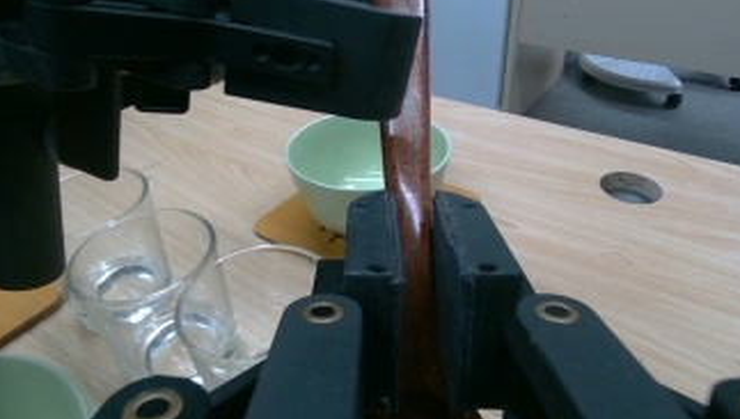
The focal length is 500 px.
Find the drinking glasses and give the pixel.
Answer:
(154, 280)

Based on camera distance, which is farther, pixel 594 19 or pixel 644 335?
pixel 594 19

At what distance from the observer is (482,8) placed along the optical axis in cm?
155.4

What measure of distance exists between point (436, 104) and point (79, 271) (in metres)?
0.423

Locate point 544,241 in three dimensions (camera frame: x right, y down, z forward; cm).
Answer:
(13.1, 2.4, 37.5)

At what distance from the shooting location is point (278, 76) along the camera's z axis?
0.104m

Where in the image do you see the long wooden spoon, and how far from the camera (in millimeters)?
(406, 145), 101 millimeters

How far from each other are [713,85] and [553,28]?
0.946 metres

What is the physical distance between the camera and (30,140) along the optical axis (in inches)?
5.87

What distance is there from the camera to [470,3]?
156.9cm

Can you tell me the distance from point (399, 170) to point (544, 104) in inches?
77.32

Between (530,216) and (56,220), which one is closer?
(56,220)

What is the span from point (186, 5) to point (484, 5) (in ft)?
5.308

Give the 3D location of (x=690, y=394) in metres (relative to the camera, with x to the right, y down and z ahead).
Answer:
(0.173, 0.100, 0.268)

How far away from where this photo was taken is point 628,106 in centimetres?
185.4

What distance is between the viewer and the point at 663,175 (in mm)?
438

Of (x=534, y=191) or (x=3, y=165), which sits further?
(x=534, y=191)

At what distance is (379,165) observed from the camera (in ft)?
1.396

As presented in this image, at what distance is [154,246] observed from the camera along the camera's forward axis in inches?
11.66
